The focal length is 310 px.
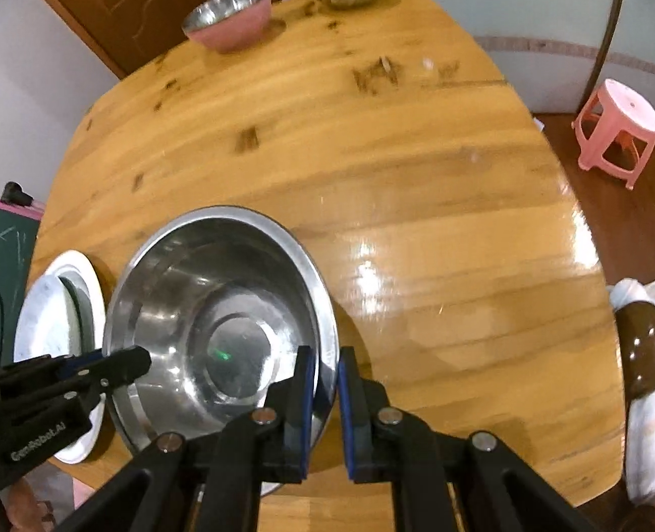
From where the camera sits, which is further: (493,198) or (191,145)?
(191,145)

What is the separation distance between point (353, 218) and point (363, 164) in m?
0.044

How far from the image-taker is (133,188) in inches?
10.87

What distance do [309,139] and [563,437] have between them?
27.4 centimetres

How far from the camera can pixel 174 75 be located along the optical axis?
0.350 metres

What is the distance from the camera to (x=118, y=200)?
279mm

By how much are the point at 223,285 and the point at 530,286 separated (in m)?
0.187

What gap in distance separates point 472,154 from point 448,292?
10.2 cm

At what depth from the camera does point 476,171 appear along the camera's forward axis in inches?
7.32

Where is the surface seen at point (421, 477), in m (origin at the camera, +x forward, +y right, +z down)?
(0.055, 0.021, 0.047)

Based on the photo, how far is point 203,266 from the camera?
6.97 inches

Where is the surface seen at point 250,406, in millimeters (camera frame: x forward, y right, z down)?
(164, -45, 82)

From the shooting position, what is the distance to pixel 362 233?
0.192 meters

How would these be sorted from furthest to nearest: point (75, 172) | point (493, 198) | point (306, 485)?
point (75, 172), point (493, 198), point (306, 485)

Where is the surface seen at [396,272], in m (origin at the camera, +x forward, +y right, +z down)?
(0.178, 0.041, 0.004)

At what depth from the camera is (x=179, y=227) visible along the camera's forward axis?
0.507ft

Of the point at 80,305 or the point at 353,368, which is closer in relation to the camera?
the point at 353,368

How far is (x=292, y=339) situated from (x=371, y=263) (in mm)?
64

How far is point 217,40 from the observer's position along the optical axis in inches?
11.27

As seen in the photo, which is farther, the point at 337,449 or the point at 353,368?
the point at 337,449

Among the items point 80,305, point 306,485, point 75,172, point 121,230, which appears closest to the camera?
point 306,485

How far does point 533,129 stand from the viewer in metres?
0.184

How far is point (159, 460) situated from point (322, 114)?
25.2 cm
